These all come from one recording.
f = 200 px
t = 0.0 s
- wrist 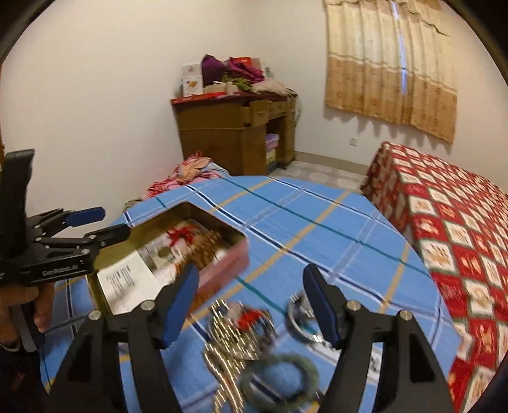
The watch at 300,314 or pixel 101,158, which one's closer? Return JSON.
{"result": "watch at 300,314"}
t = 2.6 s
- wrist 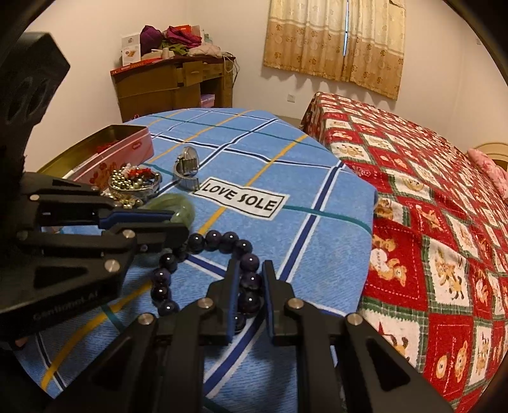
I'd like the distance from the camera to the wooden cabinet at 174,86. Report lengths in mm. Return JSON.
{"result_mm": 941}
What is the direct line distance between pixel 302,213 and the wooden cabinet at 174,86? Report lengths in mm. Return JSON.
{"result_mm": 1228}
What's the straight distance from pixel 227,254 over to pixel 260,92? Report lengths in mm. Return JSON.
{"result_mm": 2229}
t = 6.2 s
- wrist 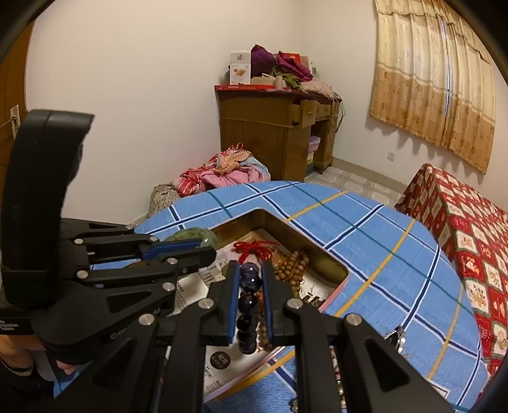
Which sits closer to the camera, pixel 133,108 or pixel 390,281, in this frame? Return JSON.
{"result": "pixel 390,281"}
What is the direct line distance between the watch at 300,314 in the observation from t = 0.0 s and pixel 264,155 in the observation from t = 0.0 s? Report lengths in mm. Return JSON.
{"result_mm": 1371}
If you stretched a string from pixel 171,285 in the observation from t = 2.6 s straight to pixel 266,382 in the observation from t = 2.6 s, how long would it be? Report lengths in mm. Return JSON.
{"result_mm": 86}
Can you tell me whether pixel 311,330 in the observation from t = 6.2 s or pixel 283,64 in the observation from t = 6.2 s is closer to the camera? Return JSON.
{"result": "pixel 311,330 in the observation from t = 6.2 s"}
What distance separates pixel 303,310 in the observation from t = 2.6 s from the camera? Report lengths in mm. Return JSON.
{"result_mm": 72}
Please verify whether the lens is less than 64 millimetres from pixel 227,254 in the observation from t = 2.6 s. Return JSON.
{"result": false}
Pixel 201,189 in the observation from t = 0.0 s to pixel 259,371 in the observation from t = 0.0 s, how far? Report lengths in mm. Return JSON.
{"result_mm": 360}
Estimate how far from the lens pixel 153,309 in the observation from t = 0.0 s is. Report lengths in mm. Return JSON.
{"result_mm": 67}
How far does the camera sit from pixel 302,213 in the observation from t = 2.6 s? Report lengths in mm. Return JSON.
{"result_mm": 156}
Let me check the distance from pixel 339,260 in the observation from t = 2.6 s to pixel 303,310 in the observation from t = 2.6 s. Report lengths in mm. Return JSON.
{"result_mm": 64}
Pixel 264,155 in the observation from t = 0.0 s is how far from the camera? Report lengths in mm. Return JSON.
{"result_mm": 1418}
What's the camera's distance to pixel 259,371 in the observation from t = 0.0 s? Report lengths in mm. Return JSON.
{"result_mm": 137}
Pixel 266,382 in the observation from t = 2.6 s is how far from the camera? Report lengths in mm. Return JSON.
{"result_mm": 71}
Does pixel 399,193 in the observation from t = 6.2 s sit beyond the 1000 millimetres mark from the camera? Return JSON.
{"result": true}
